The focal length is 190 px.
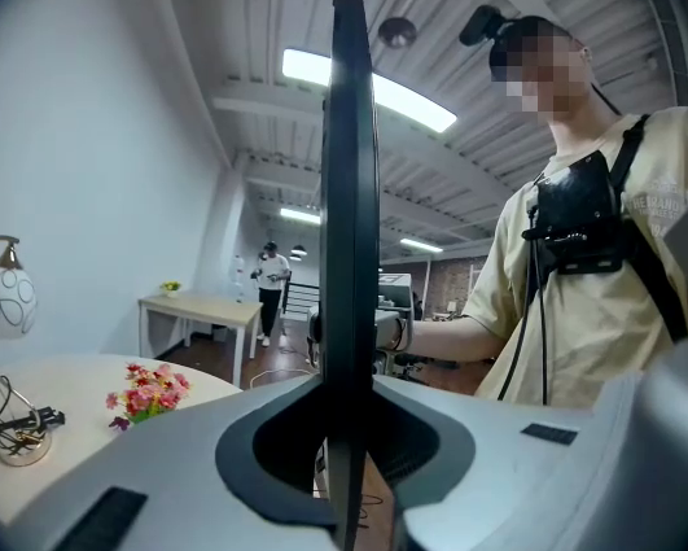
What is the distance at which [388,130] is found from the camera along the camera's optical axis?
5.627 ft

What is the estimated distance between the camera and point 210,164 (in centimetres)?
195.6

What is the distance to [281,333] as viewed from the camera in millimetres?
3684

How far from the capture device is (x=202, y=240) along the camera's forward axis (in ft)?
7.706

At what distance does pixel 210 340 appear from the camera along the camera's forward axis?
244.8 cm

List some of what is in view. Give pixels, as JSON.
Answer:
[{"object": "keyboard", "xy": [351, 217]}]

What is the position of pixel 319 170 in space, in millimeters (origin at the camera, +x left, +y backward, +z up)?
(413, -3028, 1764)

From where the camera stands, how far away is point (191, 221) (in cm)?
189.7

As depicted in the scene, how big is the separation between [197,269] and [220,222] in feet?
2.435

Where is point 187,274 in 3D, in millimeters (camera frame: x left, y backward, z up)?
(1957, -2063, 8)

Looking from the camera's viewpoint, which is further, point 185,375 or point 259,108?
point 259,108

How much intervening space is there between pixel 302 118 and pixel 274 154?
142.8 centimetres

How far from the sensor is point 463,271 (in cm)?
451.8

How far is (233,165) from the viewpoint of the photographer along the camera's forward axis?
2.504m

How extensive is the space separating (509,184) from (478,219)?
1.551m

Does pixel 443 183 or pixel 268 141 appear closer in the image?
pixel 268 141

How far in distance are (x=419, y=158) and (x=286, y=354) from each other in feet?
10.092

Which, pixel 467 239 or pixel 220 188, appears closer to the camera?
pixel 220 188
